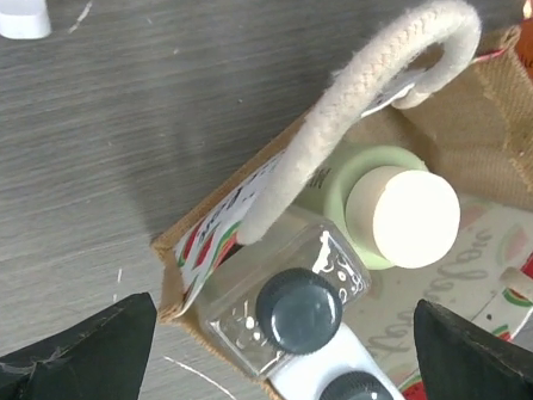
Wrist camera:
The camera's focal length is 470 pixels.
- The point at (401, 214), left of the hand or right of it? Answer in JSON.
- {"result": "right"}
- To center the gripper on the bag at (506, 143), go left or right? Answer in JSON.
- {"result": "right"}
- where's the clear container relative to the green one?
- The clear container is next to the green one, inside the bag.
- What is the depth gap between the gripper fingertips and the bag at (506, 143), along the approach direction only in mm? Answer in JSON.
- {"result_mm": 128}
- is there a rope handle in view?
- Yes, a thick off-white rope handle arches over the opening.
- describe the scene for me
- An open burlap-style bag with a watermelon print lies on a grey wood-grain surface, with several bottles inside. One is pale green with a cream cap, and another is clear with a dark cap. Two black gripper fingers come in at the bottom corners.
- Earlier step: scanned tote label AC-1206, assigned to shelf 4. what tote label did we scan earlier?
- AC-1206
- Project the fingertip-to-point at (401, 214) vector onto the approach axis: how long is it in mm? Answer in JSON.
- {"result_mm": 72}
